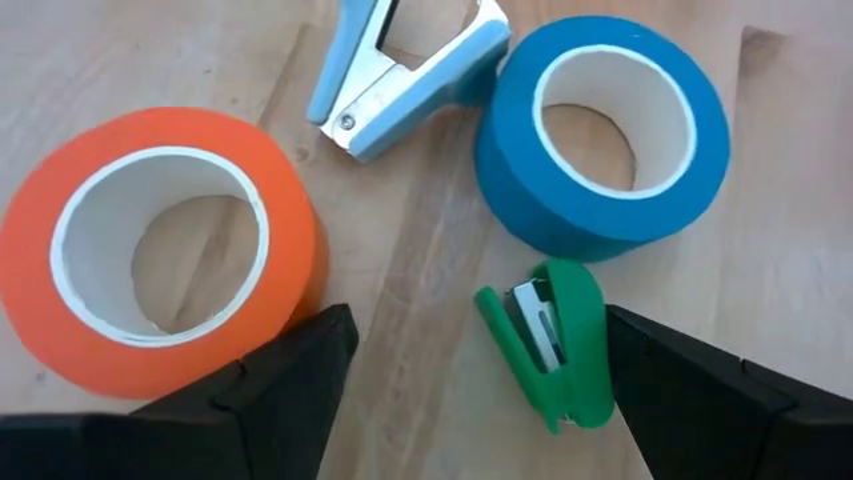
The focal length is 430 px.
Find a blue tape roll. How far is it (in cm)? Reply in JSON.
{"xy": [593, 62], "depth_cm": 10.8}
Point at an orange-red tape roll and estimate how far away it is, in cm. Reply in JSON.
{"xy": [167, 155], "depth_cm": 8.6}
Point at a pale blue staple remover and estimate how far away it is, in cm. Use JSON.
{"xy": [377, 98], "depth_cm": 10.0}
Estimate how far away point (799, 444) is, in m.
0.054
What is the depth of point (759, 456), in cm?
6.0
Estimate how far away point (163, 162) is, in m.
0.088
